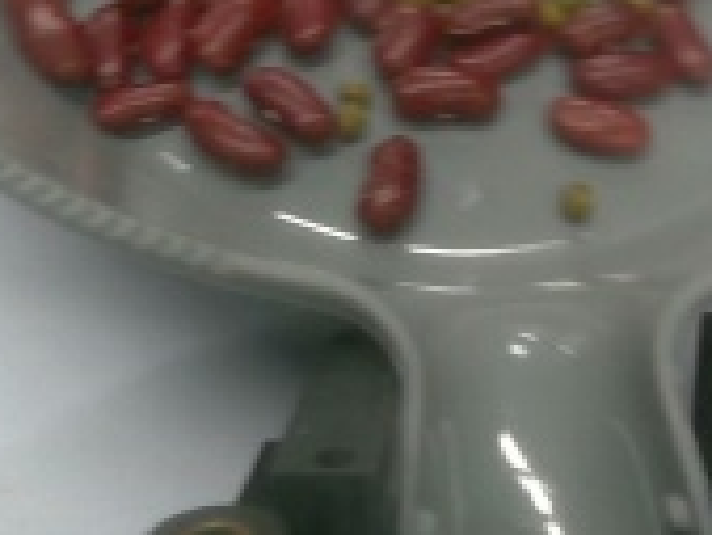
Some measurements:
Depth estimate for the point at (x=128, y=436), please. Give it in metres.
Estimated at 0.136 m.
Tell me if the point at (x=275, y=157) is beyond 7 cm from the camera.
yes
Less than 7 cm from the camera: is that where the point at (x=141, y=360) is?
no
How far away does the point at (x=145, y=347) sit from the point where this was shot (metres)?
I'd estimate 0.136 m.
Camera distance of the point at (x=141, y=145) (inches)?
The camera is 5.2 in from the point at (x=141, y=145).
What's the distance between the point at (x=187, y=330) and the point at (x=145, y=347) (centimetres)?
It's about 0.7 cm.
